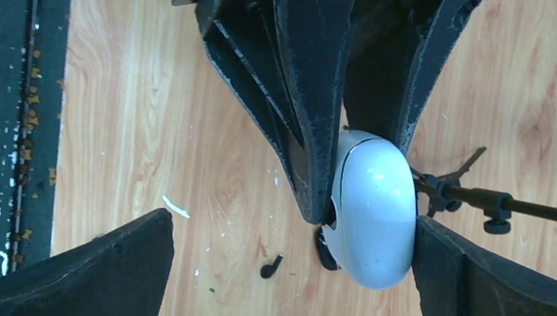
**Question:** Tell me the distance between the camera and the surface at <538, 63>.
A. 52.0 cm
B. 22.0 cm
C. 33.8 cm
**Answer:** A

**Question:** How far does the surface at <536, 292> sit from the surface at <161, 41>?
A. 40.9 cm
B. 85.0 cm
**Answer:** A

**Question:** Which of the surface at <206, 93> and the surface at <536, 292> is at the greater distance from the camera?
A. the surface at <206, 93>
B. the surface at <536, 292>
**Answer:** A

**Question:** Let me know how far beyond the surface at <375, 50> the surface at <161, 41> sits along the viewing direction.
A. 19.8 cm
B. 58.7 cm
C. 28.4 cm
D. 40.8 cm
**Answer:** C

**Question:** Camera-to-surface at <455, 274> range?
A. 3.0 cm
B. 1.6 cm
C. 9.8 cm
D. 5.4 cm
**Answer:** C

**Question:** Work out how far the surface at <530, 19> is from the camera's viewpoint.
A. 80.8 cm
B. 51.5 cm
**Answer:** B

